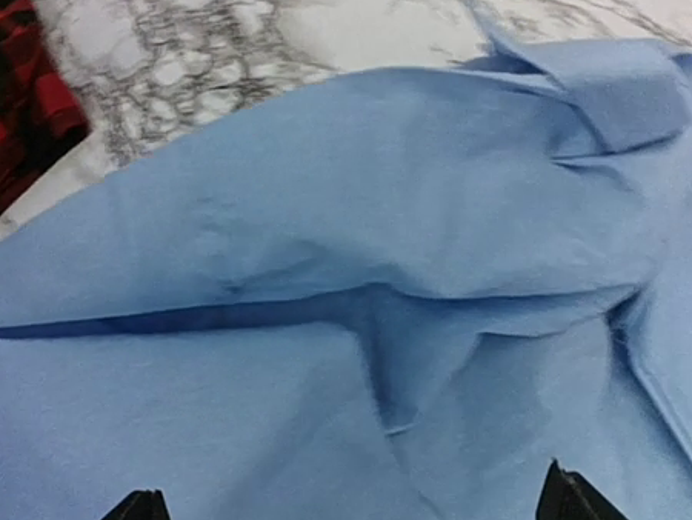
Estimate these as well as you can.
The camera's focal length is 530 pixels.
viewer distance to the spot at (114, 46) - 0.346 m.
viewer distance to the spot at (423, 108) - 0.173 m.
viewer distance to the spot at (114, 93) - 0.330 m.
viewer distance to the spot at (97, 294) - 0.174 m.
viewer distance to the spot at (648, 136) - 0.207 m.
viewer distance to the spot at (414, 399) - 0.244 m.
